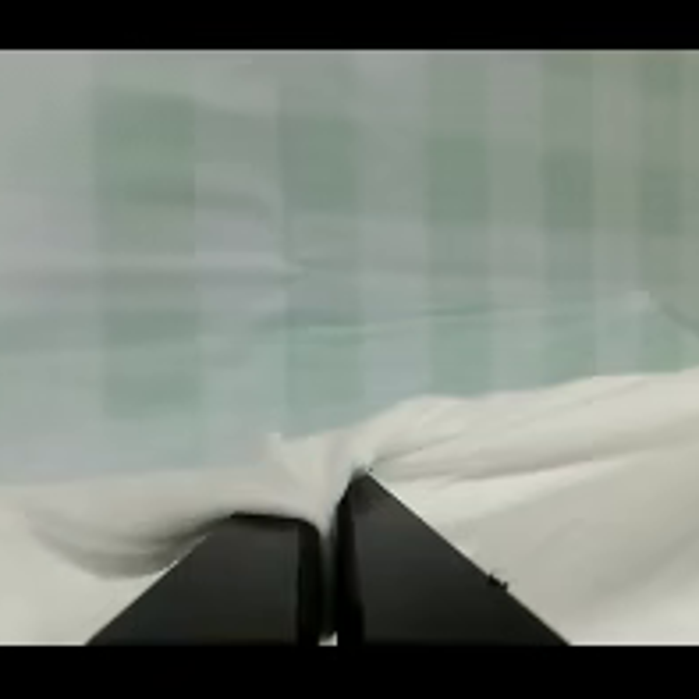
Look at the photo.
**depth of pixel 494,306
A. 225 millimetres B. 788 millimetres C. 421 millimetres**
C.

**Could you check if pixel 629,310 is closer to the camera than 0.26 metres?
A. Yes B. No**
B.

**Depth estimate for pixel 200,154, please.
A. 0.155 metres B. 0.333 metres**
B.

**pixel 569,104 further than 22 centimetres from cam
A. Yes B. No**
A.

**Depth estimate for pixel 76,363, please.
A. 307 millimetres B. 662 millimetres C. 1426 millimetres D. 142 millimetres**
A.

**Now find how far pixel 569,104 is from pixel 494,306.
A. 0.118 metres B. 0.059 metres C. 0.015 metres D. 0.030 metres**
A.

